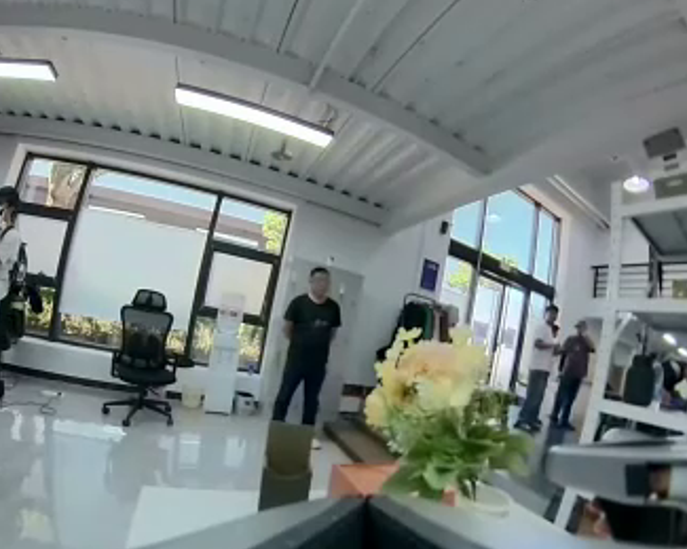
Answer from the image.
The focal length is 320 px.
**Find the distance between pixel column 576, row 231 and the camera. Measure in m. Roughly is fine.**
5.8

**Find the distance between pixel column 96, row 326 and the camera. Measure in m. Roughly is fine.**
3.2

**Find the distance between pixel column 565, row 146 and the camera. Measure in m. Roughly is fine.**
2.0

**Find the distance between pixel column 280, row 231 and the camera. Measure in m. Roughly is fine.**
4.2

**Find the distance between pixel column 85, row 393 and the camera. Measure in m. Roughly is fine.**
2.6

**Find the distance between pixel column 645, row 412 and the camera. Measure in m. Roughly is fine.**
0.8

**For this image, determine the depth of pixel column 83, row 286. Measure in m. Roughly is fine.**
3.2

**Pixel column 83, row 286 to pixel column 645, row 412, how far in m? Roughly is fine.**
4.8

